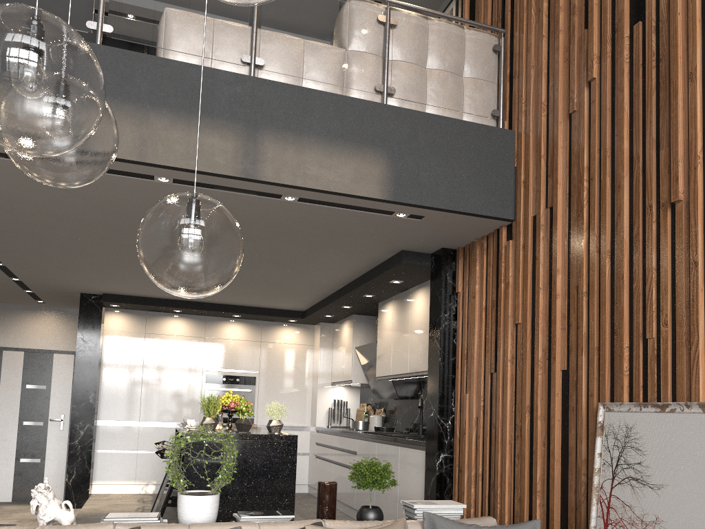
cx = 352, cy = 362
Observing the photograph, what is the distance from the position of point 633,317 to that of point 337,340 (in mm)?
5250

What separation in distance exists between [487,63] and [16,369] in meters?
7.11

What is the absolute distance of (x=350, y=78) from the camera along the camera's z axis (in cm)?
372

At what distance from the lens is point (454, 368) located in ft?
15.1

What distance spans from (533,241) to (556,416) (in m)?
1.11

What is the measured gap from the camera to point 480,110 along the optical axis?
13.1ft

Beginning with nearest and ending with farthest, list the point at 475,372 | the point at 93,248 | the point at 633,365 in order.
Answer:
the point at 633,365, the point at 475,372, the point at 93,248

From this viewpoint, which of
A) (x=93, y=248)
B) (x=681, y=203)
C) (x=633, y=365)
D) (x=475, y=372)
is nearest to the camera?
(x=681, y=203)

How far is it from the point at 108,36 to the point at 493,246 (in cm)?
265

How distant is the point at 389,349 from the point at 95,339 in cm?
360

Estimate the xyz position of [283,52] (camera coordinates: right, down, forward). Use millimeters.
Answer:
(-408, -1851, 3593)

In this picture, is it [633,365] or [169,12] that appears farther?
[169,12]

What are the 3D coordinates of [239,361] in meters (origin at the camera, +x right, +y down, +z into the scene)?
(-1.50, -0.02, 8.02)

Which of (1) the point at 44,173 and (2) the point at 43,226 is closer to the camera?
(1) the point at 44,173

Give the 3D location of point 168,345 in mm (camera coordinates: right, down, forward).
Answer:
(-2367, -221, 7745)

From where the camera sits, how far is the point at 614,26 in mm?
3164

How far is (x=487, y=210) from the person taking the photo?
386 centimetres

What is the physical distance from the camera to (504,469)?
3833 mm

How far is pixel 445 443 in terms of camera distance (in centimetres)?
453

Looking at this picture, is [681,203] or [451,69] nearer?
[681,203]

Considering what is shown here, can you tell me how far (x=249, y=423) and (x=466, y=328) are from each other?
1933mm

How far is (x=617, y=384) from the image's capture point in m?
2.97

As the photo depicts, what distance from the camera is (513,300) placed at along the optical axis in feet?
12.7
